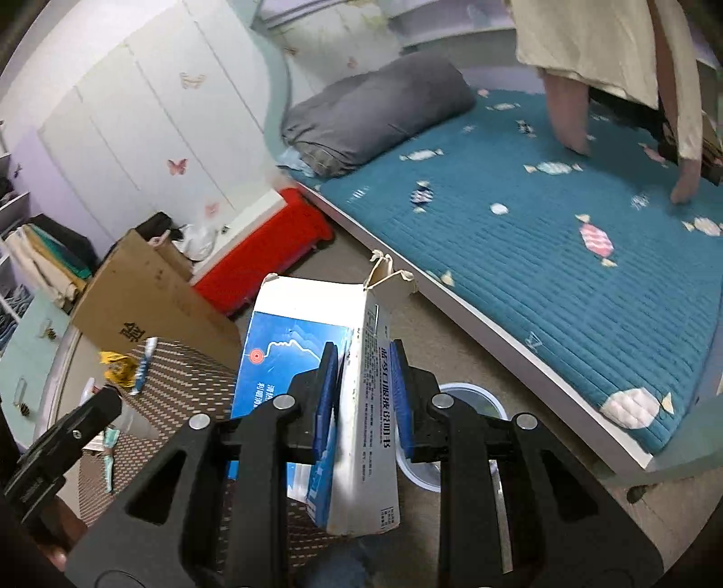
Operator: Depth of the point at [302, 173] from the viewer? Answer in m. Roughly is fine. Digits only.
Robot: 1.38
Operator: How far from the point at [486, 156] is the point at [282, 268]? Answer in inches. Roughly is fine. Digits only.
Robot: 47
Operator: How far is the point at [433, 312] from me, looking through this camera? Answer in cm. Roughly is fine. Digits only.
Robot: 103
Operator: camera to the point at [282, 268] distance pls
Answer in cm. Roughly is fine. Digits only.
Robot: 152
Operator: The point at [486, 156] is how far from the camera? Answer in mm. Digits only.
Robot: 791
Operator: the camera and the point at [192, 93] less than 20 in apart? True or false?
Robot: False
